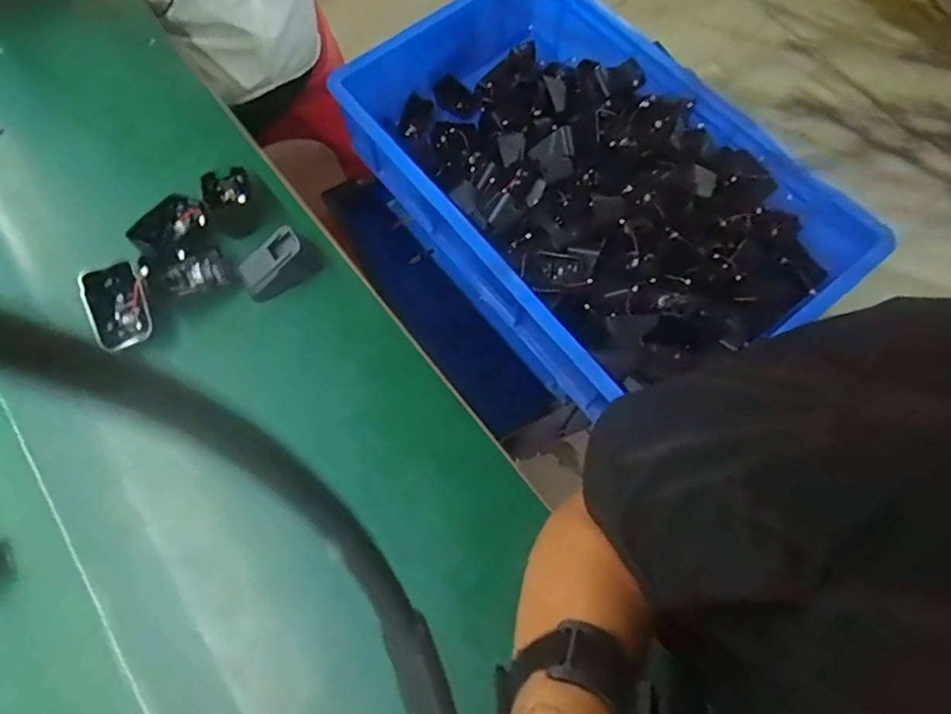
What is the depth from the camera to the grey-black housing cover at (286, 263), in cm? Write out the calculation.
Edge pixels: (245, 289), (313, 243)
True size parallel to the image plane ≈ 7.2 cm
Apparent size = √((313 − 245)² + (289 − 243)²) = 82 px
Focal length ≈ 590 px
Distance = focal length × true size ÷ apparent size = 590 × 7.2 ÷ 82 = 51.8 cm
